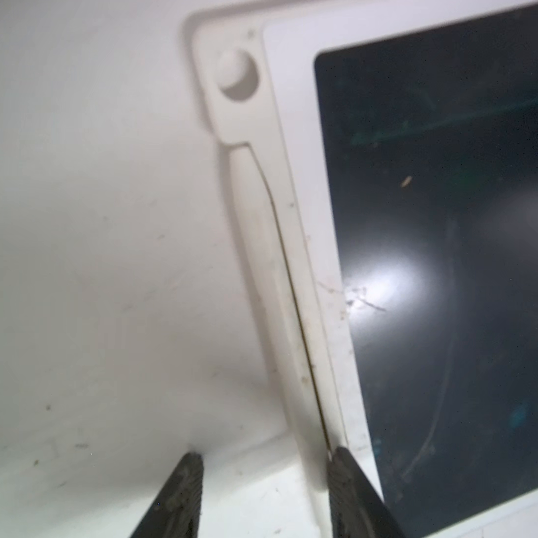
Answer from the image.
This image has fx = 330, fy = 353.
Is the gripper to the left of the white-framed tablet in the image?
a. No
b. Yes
b.
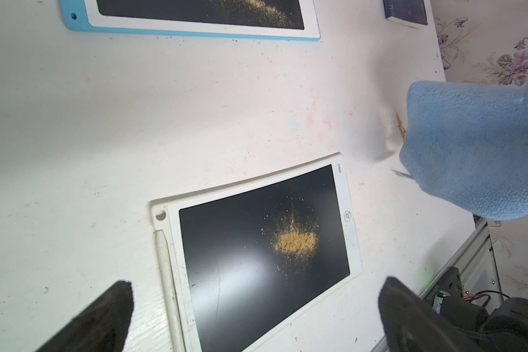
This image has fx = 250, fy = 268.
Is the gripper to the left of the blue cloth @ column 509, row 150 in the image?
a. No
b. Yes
b.
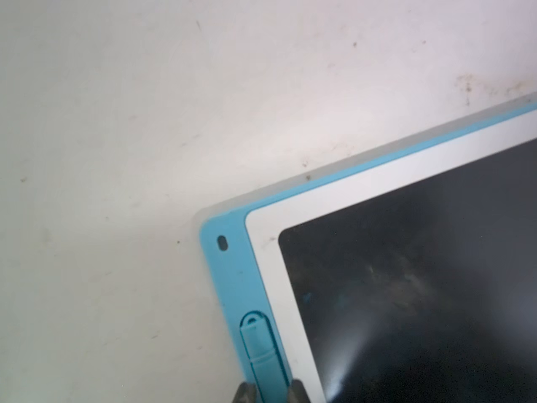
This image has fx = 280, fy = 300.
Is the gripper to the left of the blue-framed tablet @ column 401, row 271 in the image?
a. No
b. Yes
b.
